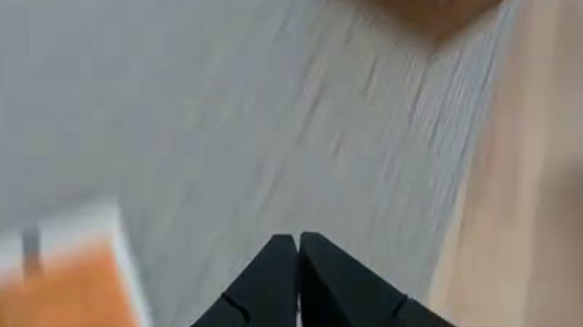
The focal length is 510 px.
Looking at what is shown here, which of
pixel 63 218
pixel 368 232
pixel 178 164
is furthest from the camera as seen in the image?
pixel 368 232

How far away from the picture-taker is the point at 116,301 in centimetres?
19.2

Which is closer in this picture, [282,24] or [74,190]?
[74,190]

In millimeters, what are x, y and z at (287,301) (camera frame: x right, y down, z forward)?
(-1, 20, 74)

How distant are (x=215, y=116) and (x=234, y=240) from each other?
59 millimetres

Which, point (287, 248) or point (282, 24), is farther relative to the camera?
point (282, 24)

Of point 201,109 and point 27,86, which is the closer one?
point 27,86

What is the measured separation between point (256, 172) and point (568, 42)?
0.839ft

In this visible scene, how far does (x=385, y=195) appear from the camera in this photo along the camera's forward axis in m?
0.263

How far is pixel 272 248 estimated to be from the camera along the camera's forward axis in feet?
0.315

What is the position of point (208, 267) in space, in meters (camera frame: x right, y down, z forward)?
(-0.036, 0.044, 0.213)

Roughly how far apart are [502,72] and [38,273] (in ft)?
0.938

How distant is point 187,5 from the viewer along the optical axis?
245 millimetres

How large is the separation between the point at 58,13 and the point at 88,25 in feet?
0.045

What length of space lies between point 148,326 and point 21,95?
0.357ft

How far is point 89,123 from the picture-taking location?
208 mm

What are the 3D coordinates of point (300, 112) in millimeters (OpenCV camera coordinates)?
(3, -25, 255)

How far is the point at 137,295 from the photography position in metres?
0.197

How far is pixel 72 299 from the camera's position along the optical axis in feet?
0.607

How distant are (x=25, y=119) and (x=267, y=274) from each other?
161mm

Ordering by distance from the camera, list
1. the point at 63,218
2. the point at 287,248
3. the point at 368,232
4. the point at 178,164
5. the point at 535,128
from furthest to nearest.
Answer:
the point at 535,128 → the point at 368,232 → the point at 178,164 → the point at 63,218 → the point at 287,248

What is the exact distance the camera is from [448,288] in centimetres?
26.3

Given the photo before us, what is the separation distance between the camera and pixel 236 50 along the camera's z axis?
25.0 centimetres
